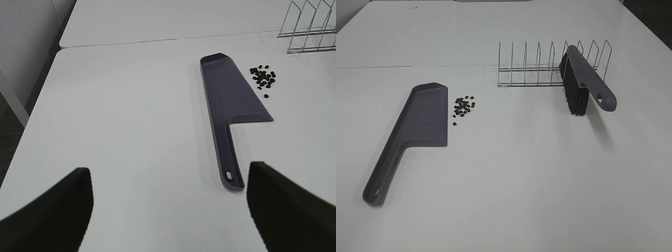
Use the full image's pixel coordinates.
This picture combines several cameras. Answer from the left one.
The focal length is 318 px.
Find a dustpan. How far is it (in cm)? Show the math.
Location: (231, 96)
Endpoints: (210, 125), (269, 114)
Size in pixels = sqrt((269 - 210)**2 + (125 - 114)**2) = 60 px
Real size ~ 8.8 cm
Depth = focal length * real size / size in pixels = 318 * 8.8 / 60 = 46.6 cm
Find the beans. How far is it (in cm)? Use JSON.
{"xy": [262, 77], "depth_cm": 51.7}
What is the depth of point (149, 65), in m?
0.56
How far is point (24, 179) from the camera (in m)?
0.40
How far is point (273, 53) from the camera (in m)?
0.56
